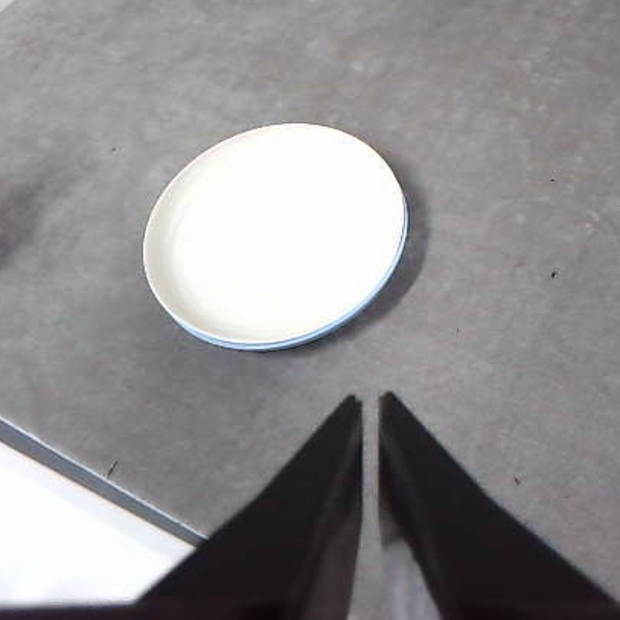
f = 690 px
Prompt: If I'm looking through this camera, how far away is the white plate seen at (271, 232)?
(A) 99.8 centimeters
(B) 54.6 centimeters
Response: B

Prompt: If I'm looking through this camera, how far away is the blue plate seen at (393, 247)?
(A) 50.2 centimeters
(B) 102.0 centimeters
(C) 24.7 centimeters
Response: A

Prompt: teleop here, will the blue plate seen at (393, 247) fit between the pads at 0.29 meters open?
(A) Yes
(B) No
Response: A

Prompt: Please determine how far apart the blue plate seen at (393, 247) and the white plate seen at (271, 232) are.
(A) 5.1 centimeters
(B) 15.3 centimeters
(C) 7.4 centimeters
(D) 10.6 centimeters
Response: D

